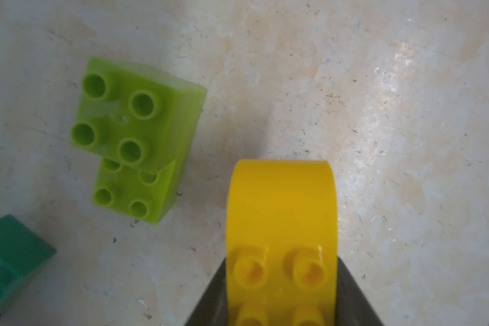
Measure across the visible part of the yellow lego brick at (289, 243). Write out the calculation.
Real span ~ 3.0 cm
Edges: (226, 243), (337, 243)
Span in the image = 337 - 226 = 111 px
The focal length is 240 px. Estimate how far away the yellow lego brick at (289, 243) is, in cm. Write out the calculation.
Depth = focal length * real span / span in the image = 240 * 3.0 / 111 = 6.5 cm
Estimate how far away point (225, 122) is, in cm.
12.0
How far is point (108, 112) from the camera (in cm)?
8.3
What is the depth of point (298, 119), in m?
0.121
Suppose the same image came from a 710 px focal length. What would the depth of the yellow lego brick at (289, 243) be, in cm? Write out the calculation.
Depth = focal length * real span / span in the image = 710 * 3.0 / 111 = 19.2 cm
